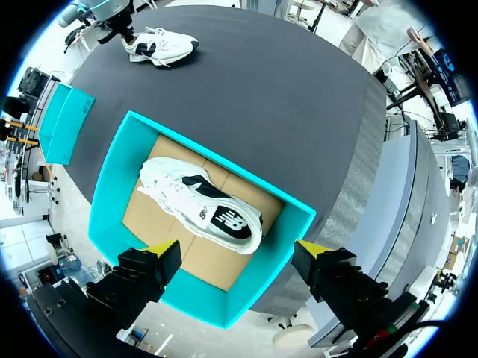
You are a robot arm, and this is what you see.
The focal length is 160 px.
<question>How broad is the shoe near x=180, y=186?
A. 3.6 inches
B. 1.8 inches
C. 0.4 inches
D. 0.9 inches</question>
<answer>A</answer>
